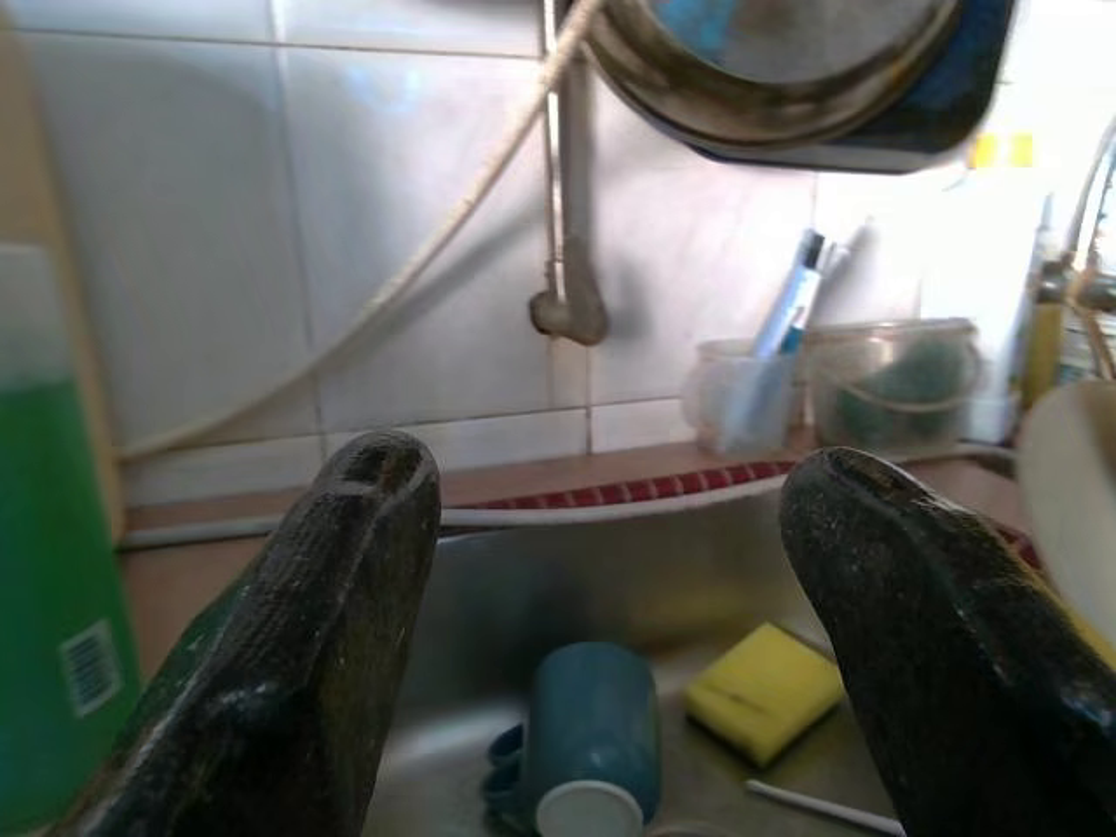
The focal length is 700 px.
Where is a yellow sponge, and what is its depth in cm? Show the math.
Location: (762, 691)
Edges: (728, 652), (801, 735)
Span in the image = √((801 − 728)² + (735 − 652)²) = 111 px
Actual span ≈ 6.8 cm
Depth = focal length × actual span / span in the image = 700 × 6.8 / 111 = 42.9 cm
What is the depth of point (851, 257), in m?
0.56
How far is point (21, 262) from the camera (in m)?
0.19
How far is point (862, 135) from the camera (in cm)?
49.1
